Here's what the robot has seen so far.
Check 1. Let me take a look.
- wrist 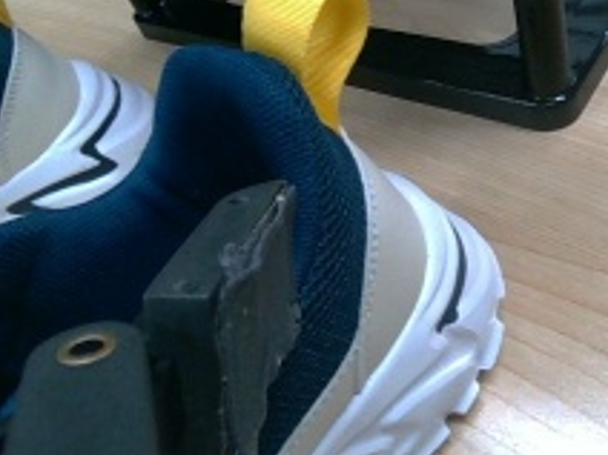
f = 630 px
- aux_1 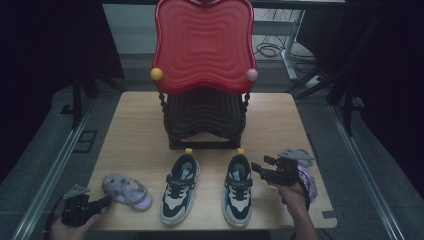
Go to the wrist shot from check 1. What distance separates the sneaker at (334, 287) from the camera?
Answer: The depth is 12.5 cm.
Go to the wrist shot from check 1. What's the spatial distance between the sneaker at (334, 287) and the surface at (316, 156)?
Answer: My estimate is 2.6 cm.
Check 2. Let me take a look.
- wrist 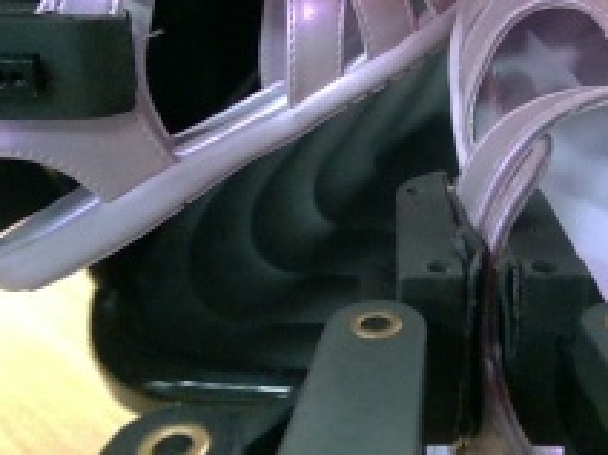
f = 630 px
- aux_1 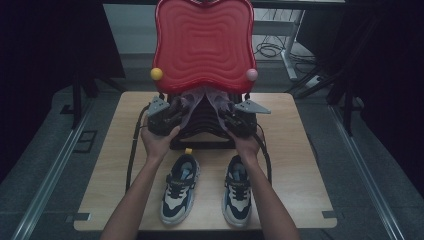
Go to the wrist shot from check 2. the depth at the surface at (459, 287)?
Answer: Depth: 7.8 cm.
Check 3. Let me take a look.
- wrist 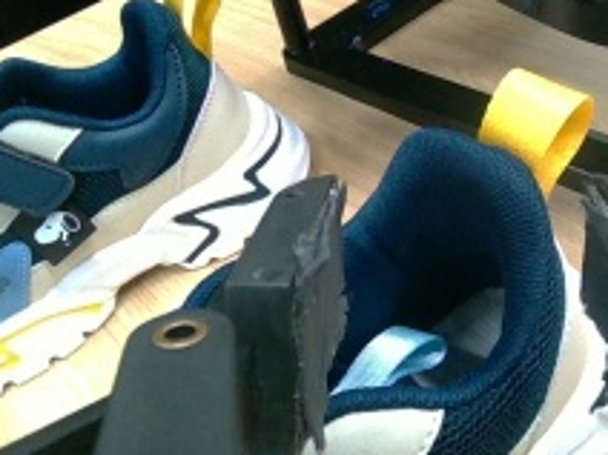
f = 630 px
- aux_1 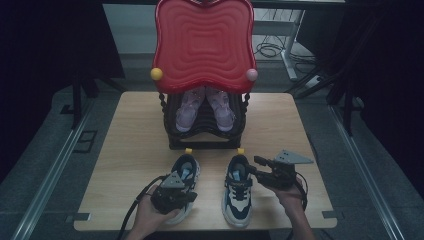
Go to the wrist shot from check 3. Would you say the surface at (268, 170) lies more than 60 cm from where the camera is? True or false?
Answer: false
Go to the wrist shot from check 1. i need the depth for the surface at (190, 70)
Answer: 13.4 cm, roughly.
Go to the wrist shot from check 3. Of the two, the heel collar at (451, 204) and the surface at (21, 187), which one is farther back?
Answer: I'd go with the surface at (21, 187).
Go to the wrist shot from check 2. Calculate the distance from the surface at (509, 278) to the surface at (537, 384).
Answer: 1.4 cm or so.
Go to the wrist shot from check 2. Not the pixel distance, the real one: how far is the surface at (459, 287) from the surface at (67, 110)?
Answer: Close to 11.2 cm.
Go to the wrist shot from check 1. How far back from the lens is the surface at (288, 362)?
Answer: Looks like 11.5 cm.
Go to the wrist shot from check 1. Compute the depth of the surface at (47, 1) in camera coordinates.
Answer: Approximately 46.7 cm.
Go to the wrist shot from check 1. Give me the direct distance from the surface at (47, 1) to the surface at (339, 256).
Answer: roughly 42.4 cm
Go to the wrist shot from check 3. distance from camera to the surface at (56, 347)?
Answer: It's roughly 27.9 cm from the lens.
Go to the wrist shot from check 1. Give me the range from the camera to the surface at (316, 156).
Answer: Close to 12.2 cm.
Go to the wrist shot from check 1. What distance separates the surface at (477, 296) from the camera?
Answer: The surface at (477, 296) sits about 16.5 cm away.
